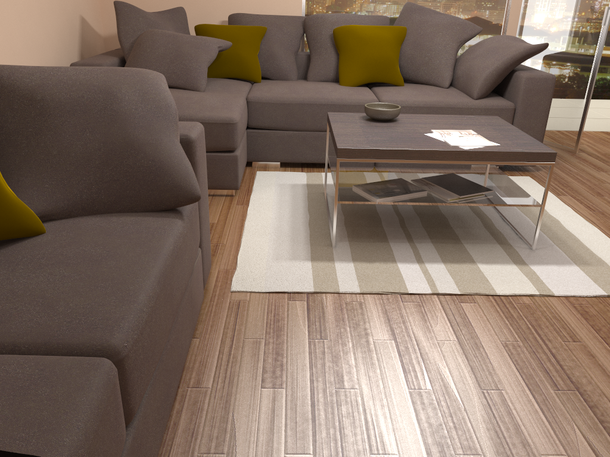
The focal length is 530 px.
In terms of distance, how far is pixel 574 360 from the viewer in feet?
6.64

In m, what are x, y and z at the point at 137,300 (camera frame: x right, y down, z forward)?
(-0.42, 0.18, 1.32)

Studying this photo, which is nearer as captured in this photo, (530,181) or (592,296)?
(592,296)

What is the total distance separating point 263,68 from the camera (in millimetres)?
4621

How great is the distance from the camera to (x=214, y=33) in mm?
4461

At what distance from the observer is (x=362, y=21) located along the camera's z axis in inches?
181

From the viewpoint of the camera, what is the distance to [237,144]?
11.2 feet

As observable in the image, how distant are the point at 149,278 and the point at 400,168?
7.24 ft

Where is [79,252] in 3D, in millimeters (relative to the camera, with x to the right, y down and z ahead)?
(-639, 67, 1498)

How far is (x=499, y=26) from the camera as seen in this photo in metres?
5.13

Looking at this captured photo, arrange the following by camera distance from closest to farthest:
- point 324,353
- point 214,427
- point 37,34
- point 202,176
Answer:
point 214,427 < point 324,353 < point 202,176 < point 37,34

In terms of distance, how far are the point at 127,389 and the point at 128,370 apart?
0.05m

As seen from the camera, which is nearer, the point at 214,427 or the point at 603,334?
the point at 214,427

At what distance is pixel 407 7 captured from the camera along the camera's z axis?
462 cm

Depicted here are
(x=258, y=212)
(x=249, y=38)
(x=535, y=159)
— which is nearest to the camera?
(x=535, y=159)

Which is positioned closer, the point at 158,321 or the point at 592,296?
the point at 158,321

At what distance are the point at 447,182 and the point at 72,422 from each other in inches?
98.0

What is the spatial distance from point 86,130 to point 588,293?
227 centimetres

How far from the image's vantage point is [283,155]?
4.07m

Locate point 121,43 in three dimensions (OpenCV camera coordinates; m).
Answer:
(-1.43, -1.44, 4.11)

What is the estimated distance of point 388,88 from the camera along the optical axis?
431cm

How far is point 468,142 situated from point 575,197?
56.0 inches

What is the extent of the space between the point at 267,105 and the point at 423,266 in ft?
6.14
